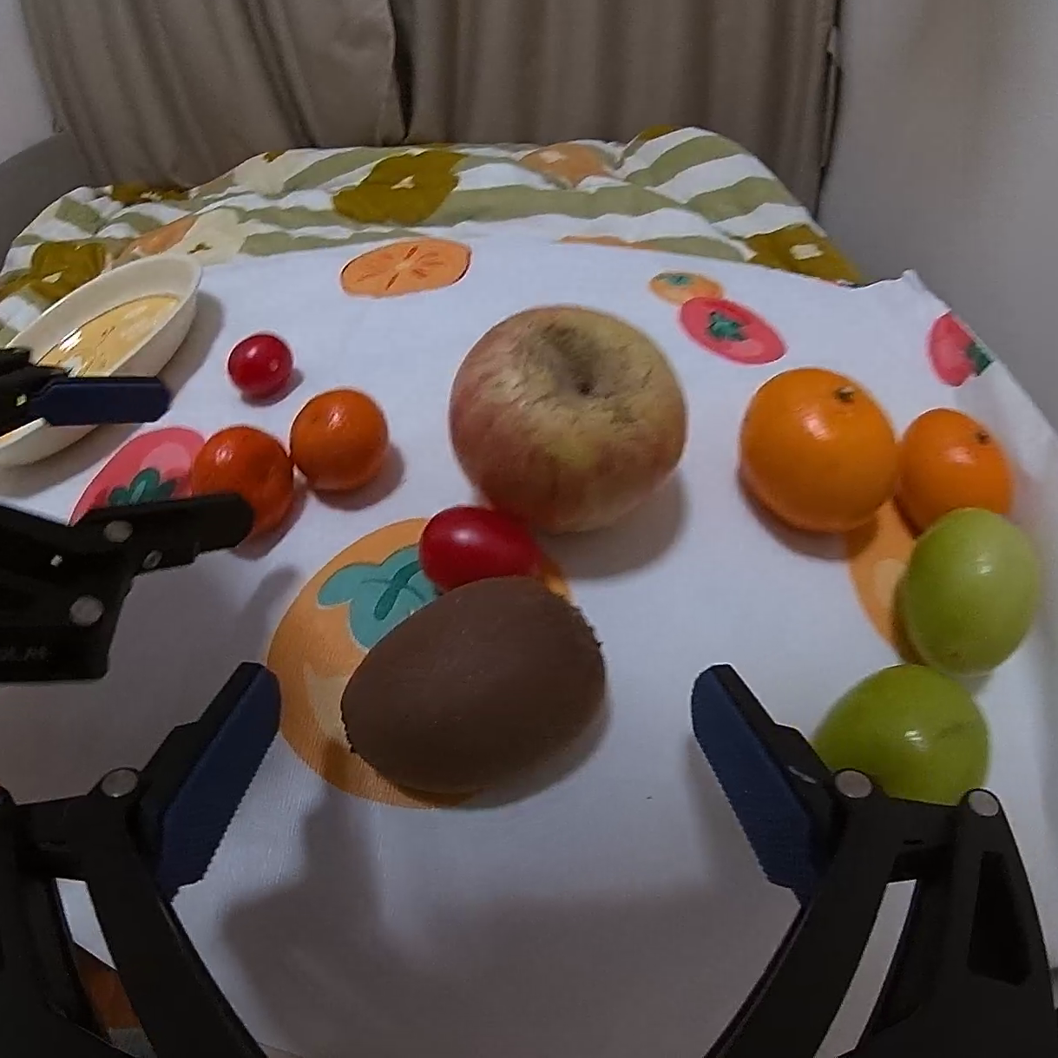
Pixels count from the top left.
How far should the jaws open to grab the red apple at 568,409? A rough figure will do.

I'd put it at 64mm.

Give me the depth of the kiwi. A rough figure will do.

About 113mm.

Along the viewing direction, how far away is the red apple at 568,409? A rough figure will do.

132mm or so.

